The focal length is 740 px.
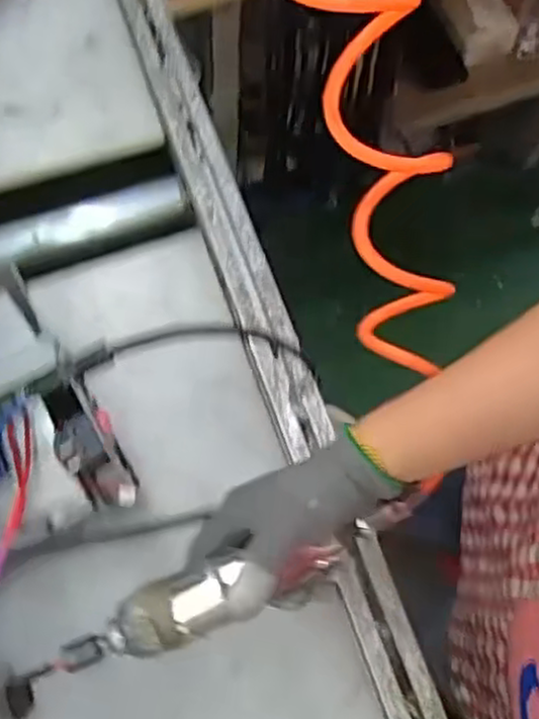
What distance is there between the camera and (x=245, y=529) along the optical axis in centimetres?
47.3

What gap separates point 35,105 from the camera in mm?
699

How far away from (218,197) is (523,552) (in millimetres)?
380

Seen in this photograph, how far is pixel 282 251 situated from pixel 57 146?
83.6cm

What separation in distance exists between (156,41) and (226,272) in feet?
0.88

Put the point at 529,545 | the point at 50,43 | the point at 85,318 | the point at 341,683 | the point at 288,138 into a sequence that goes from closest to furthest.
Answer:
the point at 529,545 → the point at 341,683 → the point at 85,318 → the point at 50,43 → the point at 288,138

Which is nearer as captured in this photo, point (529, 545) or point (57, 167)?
point (529, 545)

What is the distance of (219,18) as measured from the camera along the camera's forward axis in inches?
32.04

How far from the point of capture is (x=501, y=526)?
650 mm

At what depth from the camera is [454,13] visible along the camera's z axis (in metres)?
1.23

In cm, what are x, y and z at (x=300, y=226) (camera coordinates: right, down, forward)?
(5.9, -26.9, 148.0)

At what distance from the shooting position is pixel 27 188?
0.69m

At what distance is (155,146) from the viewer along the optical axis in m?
0.72

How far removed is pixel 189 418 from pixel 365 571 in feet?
0.60

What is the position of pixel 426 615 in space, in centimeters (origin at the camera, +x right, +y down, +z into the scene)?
(18.2, 30.1, 91.8)

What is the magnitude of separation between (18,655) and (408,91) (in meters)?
1.06

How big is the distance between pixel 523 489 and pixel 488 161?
3.581 ft

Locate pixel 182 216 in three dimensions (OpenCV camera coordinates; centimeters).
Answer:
(-8.5, -13.8, 70.2)

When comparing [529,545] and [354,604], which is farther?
[354,604]

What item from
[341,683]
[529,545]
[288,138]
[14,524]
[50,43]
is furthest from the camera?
[288,138]

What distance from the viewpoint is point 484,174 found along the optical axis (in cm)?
158.4

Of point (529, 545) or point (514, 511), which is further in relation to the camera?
point (514, 511)

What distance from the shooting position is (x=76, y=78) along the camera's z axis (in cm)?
72.6
